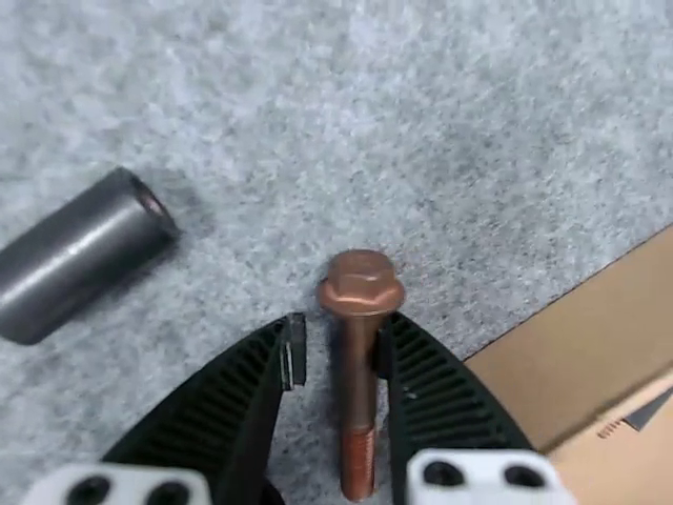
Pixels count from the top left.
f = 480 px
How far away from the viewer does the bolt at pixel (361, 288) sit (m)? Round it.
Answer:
0.10 metres
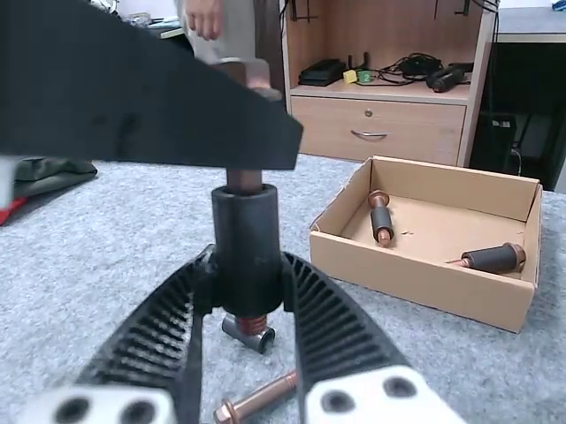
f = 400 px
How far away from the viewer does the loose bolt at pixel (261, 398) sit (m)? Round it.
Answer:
0.23 metres
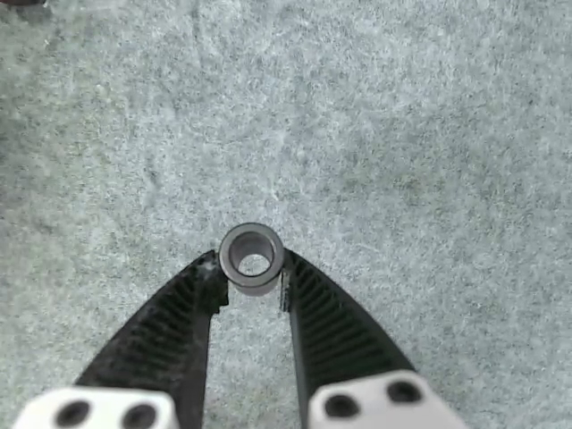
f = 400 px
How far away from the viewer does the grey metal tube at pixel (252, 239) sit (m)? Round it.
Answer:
0.12 metres
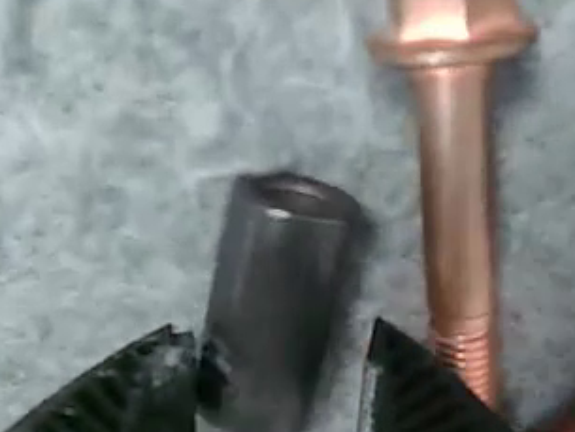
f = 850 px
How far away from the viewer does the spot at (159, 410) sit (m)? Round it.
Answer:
0.12 metres
